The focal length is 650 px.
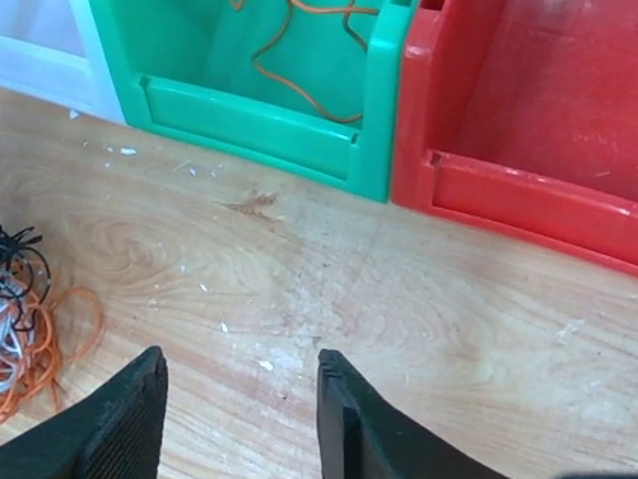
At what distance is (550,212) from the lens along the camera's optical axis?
217 mm

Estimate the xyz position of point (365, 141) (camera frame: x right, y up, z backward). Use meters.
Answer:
(0.016, 0.033, -0.228)

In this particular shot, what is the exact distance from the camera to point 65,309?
320 millimetres

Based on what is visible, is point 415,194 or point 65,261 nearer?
point 415,194

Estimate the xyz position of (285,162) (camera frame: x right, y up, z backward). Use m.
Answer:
(-0.013, 0.029, -0.254)

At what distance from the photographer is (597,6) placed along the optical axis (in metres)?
0.257

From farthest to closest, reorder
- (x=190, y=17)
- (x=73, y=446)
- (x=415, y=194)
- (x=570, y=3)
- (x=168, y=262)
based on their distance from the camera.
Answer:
(x=168, y=262) → (x=190, y=17) → (x=570, y=3) → (x=415, y=194) → (x=73, y=446)

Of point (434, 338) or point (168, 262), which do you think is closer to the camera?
point (434, 338)

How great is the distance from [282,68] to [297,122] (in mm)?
61

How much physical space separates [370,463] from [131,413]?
4.1 cm

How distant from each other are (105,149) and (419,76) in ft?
0.598

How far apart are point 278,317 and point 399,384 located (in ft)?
0.195

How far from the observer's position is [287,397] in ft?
0.919

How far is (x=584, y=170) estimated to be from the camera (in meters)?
0.252

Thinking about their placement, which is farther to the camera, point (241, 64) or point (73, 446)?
point (241, 64)

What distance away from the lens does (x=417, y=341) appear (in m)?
0.266

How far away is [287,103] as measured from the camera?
0.289 m

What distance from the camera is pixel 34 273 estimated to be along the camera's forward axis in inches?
12.72

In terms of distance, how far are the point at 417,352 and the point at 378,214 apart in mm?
59

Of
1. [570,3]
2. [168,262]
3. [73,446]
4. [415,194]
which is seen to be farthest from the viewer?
[168,262]

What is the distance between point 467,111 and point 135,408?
0.200 m

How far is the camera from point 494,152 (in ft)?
0.859

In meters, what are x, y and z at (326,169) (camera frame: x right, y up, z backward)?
(0.002, 0.026, -0.248)
